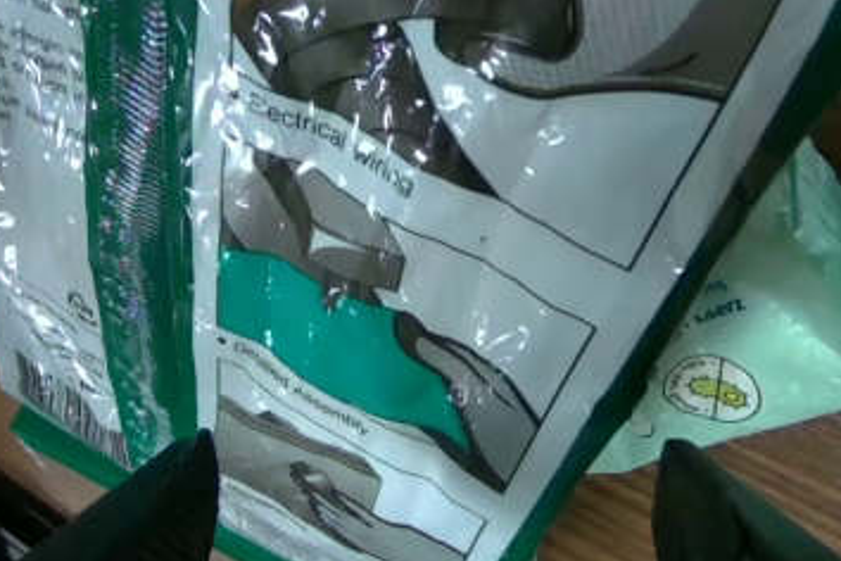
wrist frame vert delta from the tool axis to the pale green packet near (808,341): Up by 1.7 centimetres
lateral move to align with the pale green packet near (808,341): Right by 4.5 centimetres
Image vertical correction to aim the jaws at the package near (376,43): Up
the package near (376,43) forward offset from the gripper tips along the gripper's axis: 0.7 centimetres
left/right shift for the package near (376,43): Left by 0.6 centimetres
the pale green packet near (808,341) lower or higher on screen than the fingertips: Higher
